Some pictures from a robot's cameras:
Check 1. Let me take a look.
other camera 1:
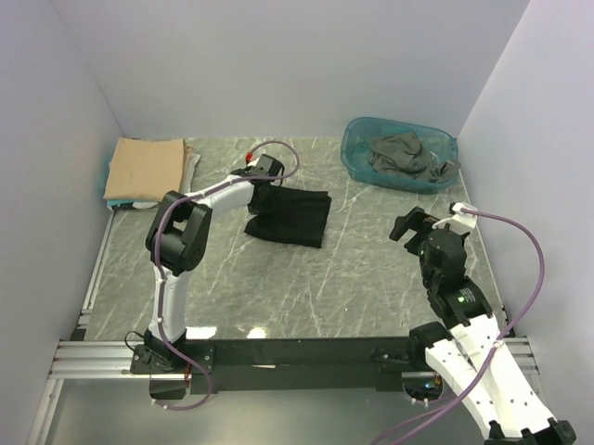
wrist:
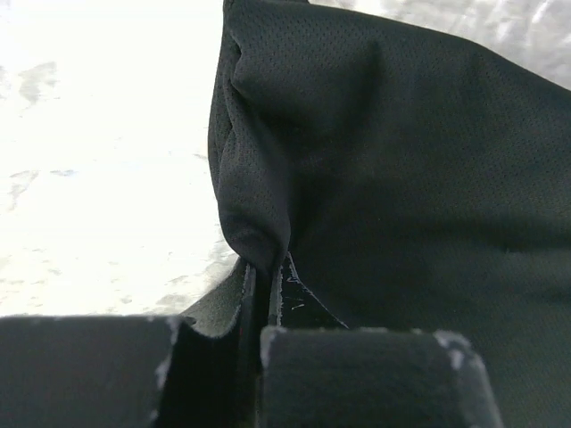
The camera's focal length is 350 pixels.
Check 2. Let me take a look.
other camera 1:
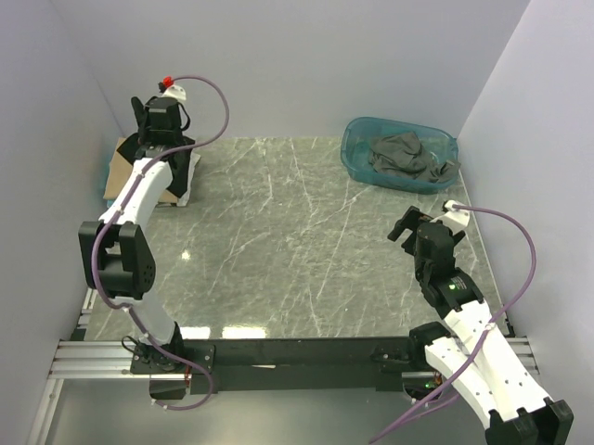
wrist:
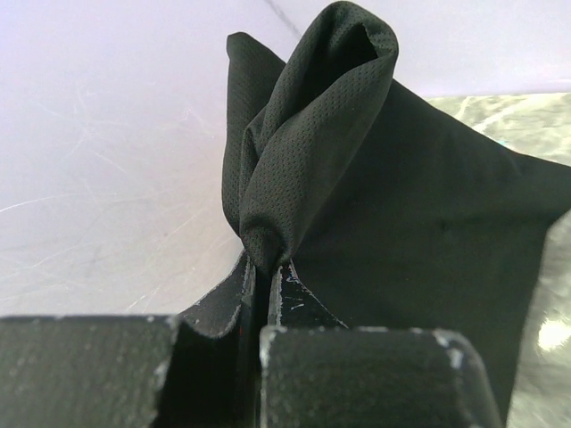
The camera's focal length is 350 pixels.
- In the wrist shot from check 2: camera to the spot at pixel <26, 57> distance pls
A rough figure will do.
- 240 mm
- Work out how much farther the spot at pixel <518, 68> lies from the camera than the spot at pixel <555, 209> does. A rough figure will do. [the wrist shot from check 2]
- 48 mm
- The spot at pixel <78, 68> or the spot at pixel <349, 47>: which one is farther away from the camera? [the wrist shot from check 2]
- the spot at pixel <78, 68>
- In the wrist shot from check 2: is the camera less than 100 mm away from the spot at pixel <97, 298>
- no
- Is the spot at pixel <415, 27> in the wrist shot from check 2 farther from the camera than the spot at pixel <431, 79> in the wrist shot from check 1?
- yes
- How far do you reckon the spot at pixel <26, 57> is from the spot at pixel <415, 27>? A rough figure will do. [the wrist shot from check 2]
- 335 mm
